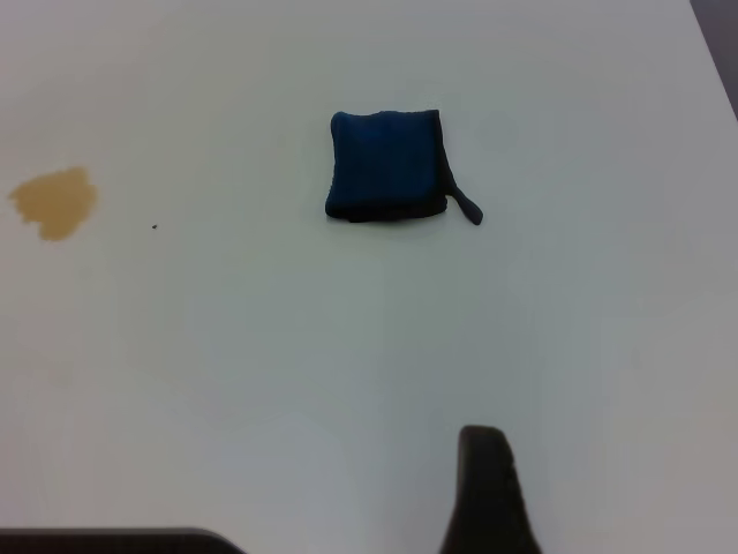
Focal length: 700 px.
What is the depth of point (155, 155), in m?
0.628
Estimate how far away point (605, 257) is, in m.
0.562
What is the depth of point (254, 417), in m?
0.496
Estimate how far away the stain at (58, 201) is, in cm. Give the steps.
Actual size ≈ 6.2 cm
Edge pixels: (25, 221), (91, 183)
Apparent size = √((91 - 25)² + (221 - 183)²) = 76 px
Depth = focal length × actual size / apparent size = 700 × 6.2 / 76 = 57.1 cm
